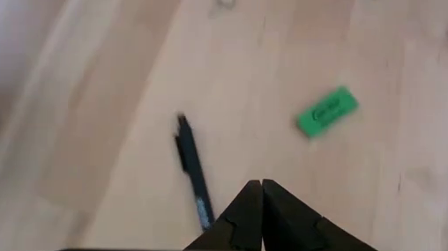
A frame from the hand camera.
Is the green eraser wider than what fits between fingers that open to 31 mm?
[a] Yes [b] No
b
From the green eraser seen at [327, 112] to the black pen seen at [192, 171]: what is the 3D move in camera-relative left/right, up/down and forward/back?
[a] right by 101 mm, down by 44 mm, back by 12 mm [b] right by 101 mm, up by 44 mm, back by 12 mm [c] left by 101 mm, up by 44 mm, back by 12 mm [d] left by 101 mm, down by 44 mm, back by 12 mm
d
